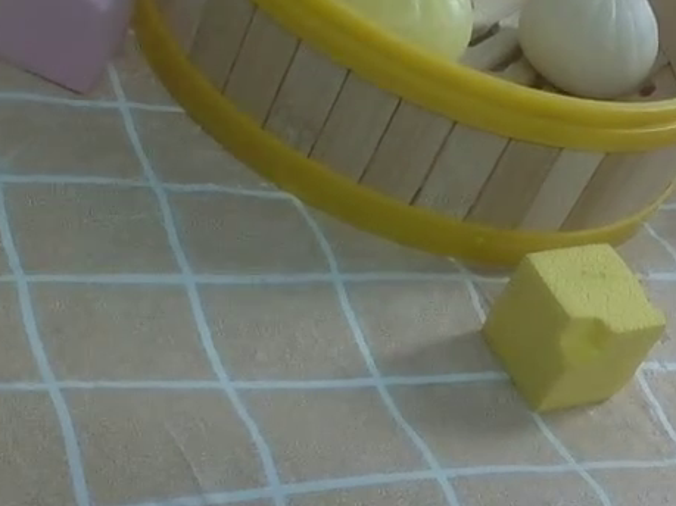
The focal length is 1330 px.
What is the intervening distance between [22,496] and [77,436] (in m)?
0.023

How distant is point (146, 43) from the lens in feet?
1.482

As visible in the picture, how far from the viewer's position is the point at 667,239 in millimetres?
495

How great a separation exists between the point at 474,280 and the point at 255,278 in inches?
3.14

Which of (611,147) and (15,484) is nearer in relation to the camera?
(15,484)

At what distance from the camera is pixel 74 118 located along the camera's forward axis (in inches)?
16.46

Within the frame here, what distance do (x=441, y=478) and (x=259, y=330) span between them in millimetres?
67

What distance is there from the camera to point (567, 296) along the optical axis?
387 millimetres

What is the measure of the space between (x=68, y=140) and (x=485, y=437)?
155 millimetres

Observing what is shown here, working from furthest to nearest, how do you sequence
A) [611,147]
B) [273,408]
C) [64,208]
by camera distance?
[611,147] → [64,208] → [273,408]

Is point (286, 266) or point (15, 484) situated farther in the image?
point (286, 266)

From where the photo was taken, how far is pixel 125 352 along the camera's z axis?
35.6cm

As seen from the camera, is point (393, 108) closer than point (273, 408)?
No

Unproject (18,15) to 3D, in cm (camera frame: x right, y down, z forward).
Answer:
(-9.9, -7.4, 41.4)

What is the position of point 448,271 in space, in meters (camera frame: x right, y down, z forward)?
(0.036, 0.006, 0.432)

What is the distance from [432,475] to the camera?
0.365 metres

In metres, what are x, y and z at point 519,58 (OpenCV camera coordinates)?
(0.066, -0.072, 0.486)

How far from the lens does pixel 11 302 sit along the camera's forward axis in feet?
1.161

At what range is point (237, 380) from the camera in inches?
14.32

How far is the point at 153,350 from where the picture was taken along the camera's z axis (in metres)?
0.360

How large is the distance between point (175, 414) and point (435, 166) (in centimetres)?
12.0

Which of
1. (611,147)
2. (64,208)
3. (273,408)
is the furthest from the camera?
(611,147)
